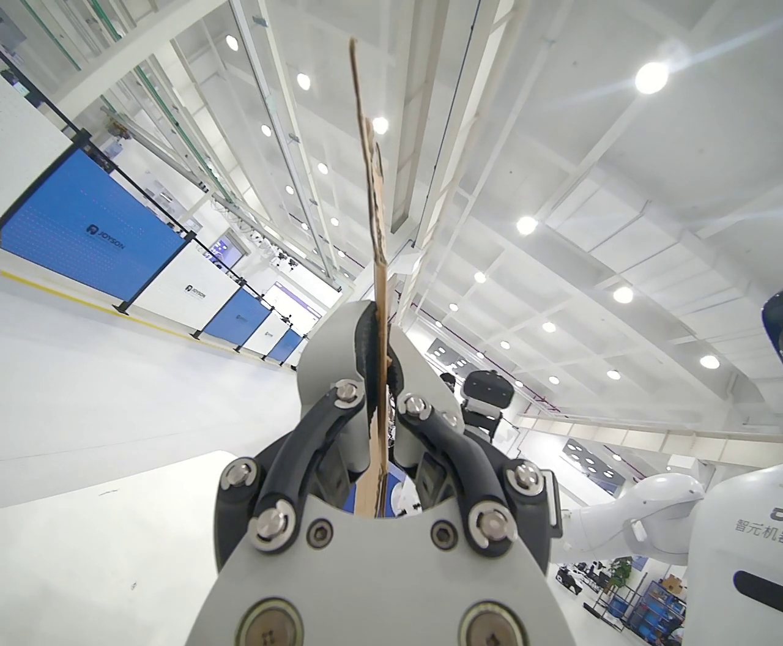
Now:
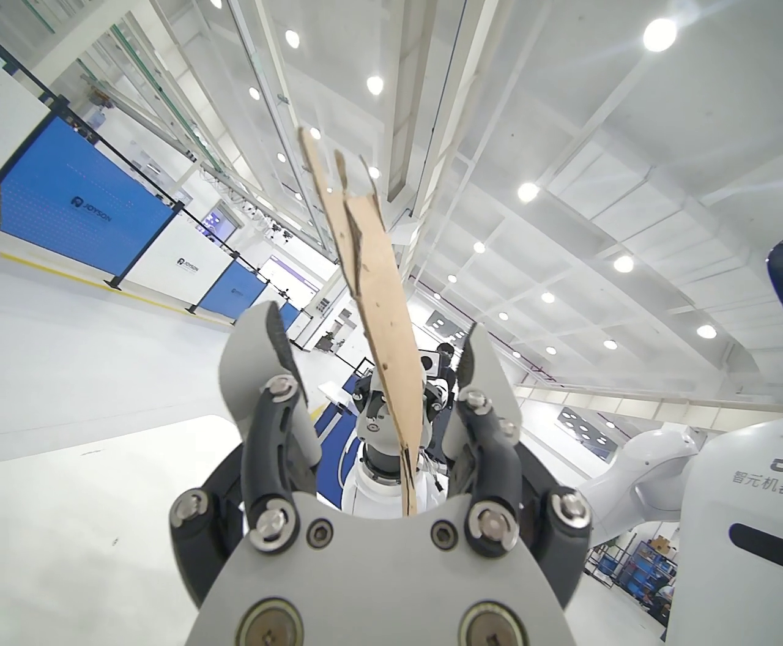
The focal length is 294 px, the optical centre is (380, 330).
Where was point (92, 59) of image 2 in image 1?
[113, 94]
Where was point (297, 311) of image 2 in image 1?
[299, 337]
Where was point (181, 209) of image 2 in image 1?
[192, 238]
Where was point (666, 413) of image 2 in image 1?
[673, 445]
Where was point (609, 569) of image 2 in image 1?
[619, 611]
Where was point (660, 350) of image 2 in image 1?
[664, 380]
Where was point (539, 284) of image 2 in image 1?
[540, 313]
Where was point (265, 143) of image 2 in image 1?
[275, 176]
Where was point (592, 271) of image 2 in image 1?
[592, 302]
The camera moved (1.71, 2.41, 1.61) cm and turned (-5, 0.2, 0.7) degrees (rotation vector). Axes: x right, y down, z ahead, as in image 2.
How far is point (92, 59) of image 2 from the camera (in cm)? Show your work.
Same point in image 1: (113, 94)
Lens distortion: too large to triangulate
Depth ~ 350.5 cm
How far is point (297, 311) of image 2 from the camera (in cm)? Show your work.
Same point in image 1: (299, 337)
Lens distortion: small
Without the rotation = (299, 337) rotated by (5, -0.2, -0.7) degrees = (298, 312)
Shift in x = 298 - 297 = 1 px, too small to triangulate
Depth ~ 656.7 cm
